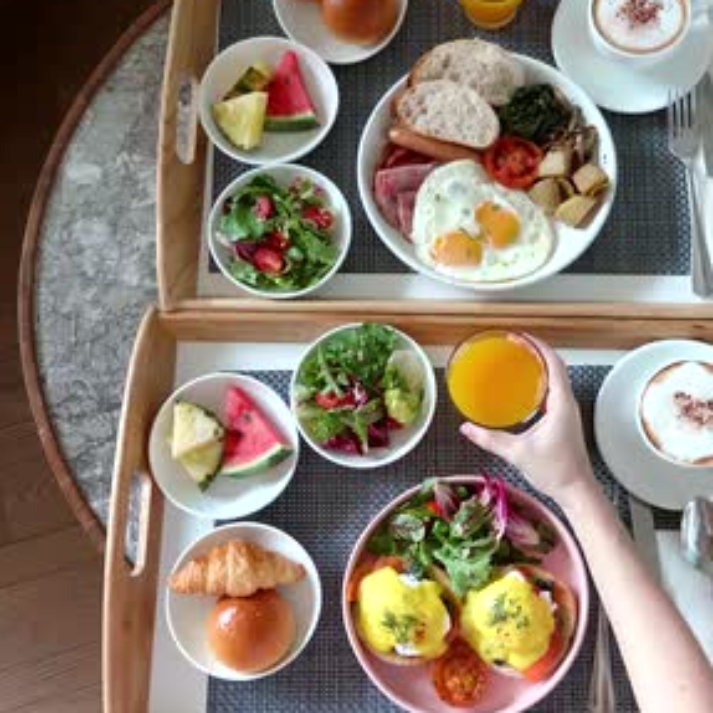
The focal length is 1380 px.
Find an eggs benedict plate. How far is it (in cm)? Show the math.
Location: (465, 607)
Endpoints: (346, 575), (585, 629)
Apparent span = √((585 - 346)² + (629 - 575)²) = 245 px
Actual span ≈ 20.6 cm
Distance = focal length × actual span / apparent span = 1380 × 20.6 / 245 = 116.0 cm
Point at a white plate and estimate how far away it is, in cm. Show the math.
Location: (562, 232)
Endpoints: (361, 190), (617, 177)
Apparent span = √((617 - 361)² + (190 - 177)²) = 256 px
Actual span ≈ 24.0 cm
Distance = focal length × actual span / apparent span = 1380 × 24.0 / 256 = 129.4 cm
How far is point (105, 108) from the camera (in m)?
1.378
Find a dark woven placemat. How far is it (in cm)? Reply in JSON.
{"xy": [331, 545], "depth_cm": 121.2}
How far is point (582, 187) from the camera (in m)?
1.288
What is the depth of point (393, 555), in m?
1.185
